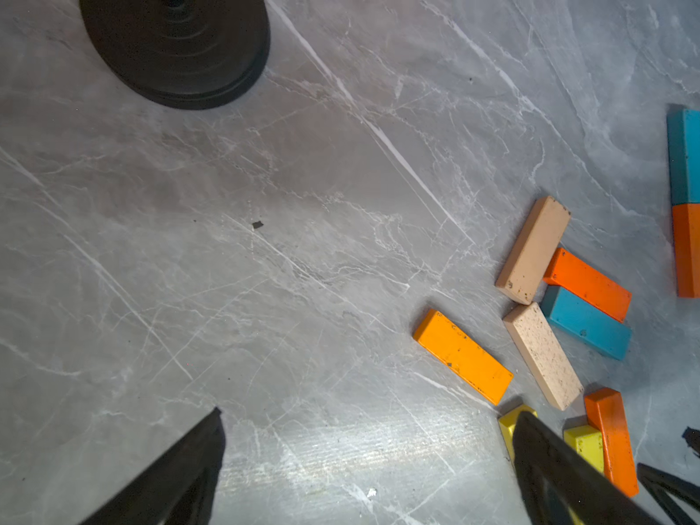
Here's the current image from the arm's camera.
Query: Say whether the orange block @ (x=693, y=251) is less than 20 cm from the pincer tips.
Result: No.
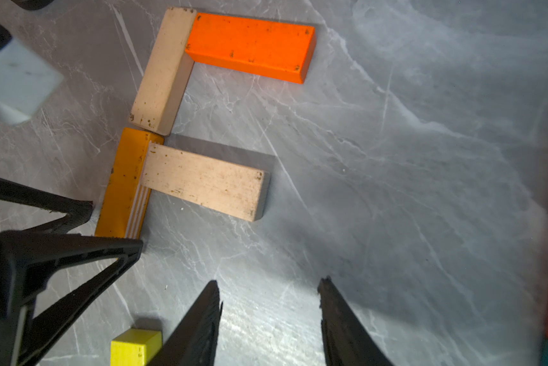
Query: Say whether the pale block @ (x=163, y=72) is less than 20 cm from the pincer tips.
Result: Yes.
